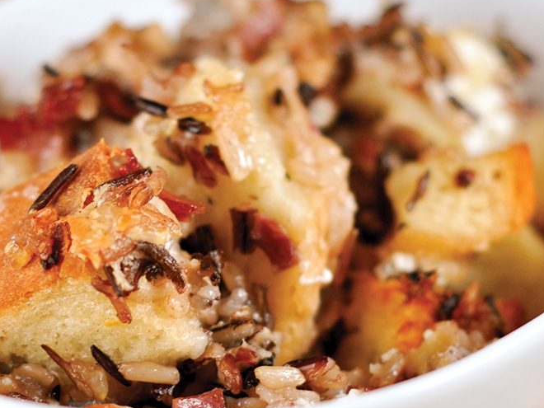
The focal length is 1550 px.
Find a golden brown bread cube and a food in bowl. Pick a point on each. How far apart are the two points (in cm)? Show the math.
Golden brown bread cube: at (259, 183), depth ≈ 21.2 cm
Food in bowl: at (223, 211), depth ≈ 21.6 cm
Difference across the image ≈ 0.6 cm
Depth difference = 21.6 - 21.2 = 0.4 cm
Distance = sqrt(difference across the image^2 + depth difference^2) = sqrt(0.6^2 + 0.4^2) = 0.7 cm
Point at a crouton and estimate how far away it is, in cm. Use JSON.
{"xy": [75, 269], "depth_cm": 19.8}
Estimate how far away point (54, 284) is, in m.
0.20
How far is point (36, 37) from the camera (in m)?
0.30
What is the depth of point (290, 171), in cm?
21.7
